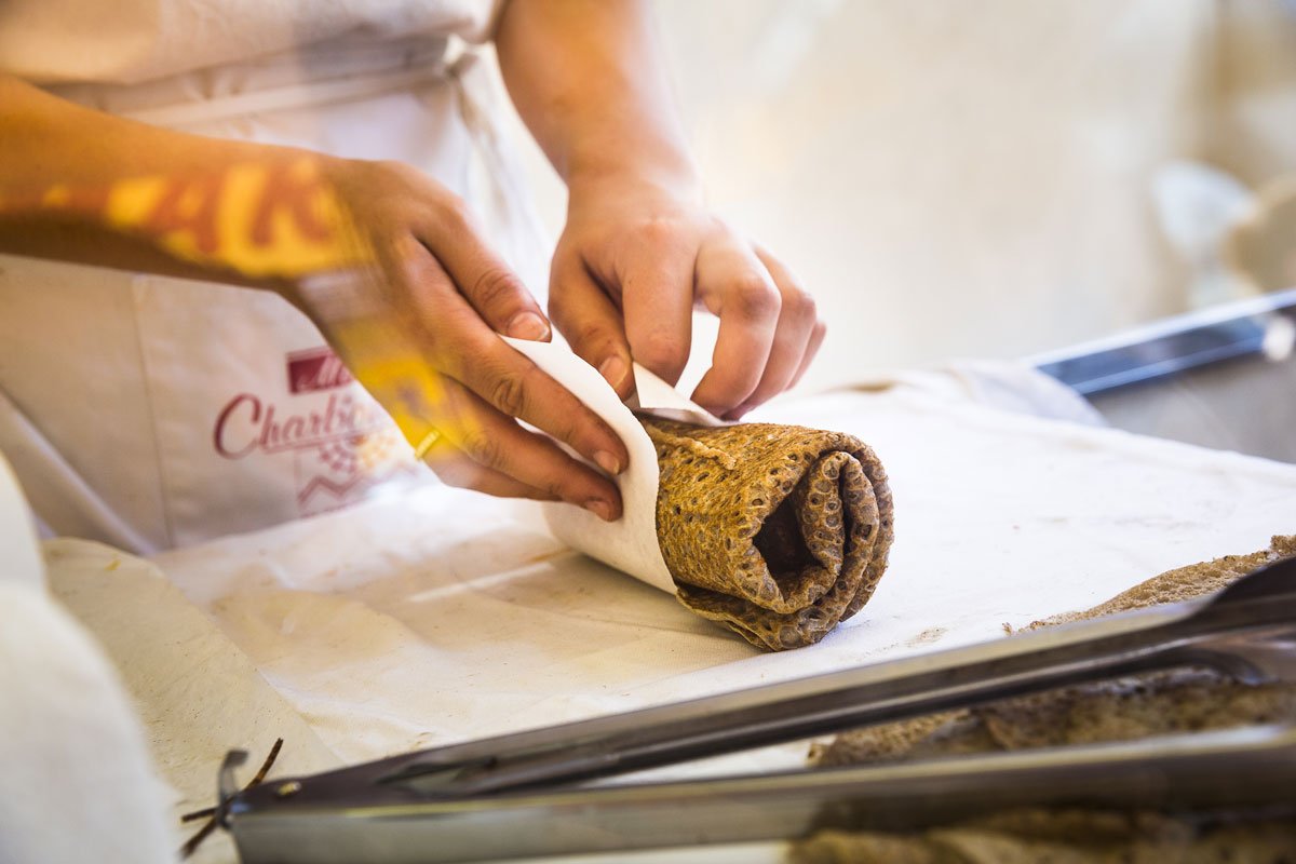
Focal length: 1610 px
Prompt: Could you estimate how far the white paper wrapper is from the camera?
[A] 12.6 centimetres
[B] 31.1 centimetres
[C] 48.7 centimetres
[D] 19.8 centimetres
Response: C

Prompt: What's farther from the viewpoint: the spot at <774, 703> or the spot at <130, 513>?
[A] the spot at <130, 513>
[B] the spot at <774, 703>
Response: A

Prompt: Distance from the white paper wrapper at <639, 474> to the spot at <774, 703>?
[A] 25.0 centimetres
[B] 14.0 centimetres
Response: B

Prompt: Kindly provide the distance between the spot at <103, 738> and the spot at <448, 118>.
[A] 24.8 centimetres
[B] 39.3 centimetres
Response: B

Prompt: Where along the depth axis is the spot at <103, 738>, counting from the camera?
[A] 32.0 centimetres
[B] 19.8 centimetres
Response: A

